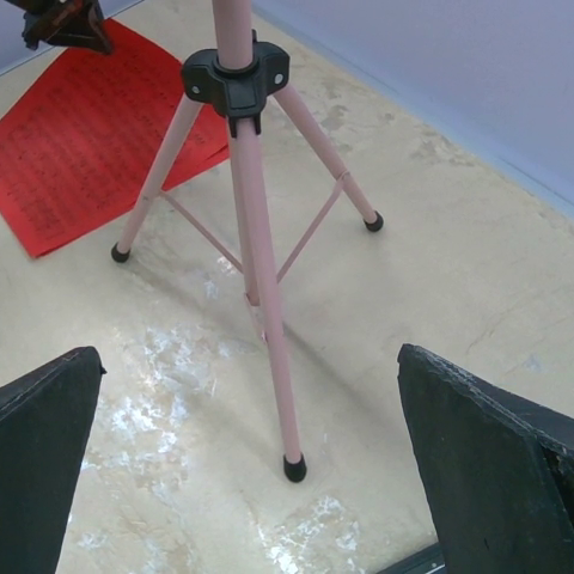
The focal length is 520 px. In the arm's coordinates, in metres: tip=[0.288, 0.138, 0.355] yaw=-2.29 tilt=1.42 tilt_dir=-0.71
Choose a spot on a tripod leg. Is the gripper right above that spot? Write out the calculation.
Tripod leg: at (187, 113)
Spot straight below the gripper: (268, 559)
Offset right in the picture ≈ -0.041 m
Offset up in the picture ≈ 0.220 m
Picture right, in the arm's axes = (cos(yaw), sin(yaw)) = (cos(-2.29), sin(-2.29)) = (-0.659, -0.752)
Picture up, in the arm's axes = (-sin(yaw), cos(yaw)) = (0.752, -0.659)
Move = offset right × picture right + offset up × picture up = -0.041 × (-0.659, -0.752) + 0.220 × (0.752, -0.659) = (0.192, -0.114) m
Goal = tip + move = (0.288, 0.138) + (0.192, -0.114) = (0.480, 0.024) m
Length of the move = √(0.192² + (-0.114)²) = 0.223 m
Lined up (within 0.02 m)? 0.223 ≥ 0.02, so no
